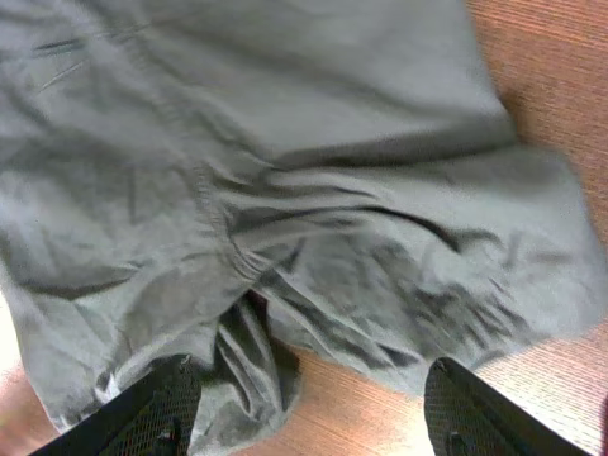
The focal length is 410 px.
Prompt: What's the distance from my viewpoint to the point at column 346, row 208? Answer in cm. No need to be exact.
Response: 31 cm

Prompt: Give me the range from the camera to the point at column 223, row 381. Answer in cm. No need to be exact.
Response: 34 cm

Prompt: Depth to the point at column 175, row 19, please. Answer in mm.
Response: 339 mm

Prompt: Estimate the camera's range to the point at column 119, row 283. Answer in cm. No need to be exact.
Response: 36 cm

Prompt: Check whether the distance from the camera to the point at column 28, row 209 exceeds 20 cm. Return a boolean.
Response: True

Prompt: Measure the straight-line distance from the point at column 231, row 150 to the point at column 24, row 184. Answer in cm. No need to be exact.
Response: 21 cm

